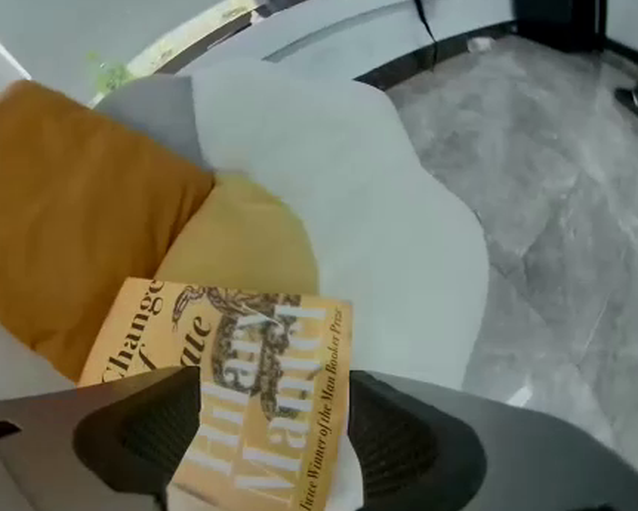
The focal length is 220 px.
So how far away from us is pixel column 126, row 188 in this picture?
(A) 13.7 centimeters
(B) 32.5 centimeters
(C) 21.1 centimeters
(C)
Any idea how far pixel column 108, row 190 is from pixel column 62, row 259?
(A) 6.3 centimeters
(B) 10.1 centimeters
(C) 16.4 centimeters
(B)
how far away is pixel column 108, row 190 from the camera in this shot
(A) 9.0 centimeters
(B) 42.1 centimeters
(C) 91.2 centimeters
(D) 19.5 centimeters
(D)
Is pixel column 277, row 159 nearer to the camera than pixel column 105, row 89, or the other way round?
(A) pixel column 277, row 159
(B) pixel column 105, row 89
(A)
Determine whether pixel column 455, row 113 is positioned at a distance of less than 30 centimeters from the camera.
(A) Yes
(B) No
(B)
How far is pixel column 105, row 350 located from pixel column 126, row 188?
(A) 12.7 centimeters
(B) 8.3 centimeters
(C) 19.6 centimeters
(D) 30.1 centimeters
(C)
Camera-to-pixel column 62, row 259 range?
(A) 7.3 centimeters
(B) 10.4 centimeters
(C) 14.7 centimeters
(C)
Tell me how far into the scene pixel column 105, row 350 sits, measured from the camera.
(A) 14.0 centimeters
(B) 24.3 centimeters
(A)
